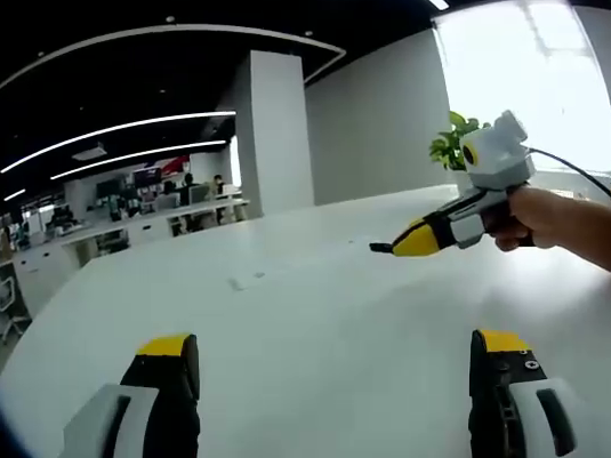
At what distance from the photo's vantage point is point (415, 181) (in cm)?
234.5

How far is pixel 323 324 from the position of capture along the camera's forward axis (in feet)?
0.747

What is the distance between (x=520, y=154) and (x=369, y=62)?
2.977 m

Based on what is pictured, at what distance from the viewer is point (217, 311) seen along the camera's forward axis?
10.75 inches

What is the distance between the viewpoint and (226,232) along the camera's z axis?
0.735 metres

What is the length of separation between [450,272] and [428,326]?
128mm

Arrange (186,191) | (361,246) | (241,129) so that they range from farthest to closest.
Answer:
(186,191)
(241,129)
(361,246)

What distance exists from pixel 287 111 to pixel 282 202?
3.319 feet

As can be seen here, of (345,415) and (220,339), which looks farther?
(220,339)

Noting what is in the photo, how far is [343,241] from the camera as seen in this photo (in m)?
0.495

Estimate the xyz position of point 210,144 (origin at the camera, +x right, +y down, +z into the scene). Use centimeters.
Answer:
(-224.1, -193.3, 508.2)

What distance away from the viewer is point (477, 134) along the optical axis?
182 millimetres

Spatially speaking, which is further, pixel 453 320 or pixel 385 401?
pixel 453 320

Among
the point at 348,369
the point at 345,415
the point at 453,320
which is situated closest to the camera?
the point at 345,415

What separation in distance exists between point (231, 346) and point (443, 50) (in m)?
2.842

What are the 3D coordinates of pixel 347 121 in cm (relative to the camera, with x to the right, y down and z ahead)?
(52.7, -139.1, 288.0)

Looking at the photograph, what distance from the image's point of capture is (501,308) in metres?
0.177

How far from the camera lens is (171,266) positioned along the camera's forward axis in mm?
453

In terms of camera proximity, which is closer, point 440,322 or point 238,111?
point 440,322

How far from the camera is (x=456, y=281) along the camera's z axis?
25.7 cm

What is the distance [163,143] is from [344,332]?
230.07 inches

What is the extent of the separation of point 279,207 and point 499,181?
2474 millimetres

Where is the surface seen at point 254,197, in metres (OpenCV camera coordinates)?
(-0.570, -0.348, 2.612)
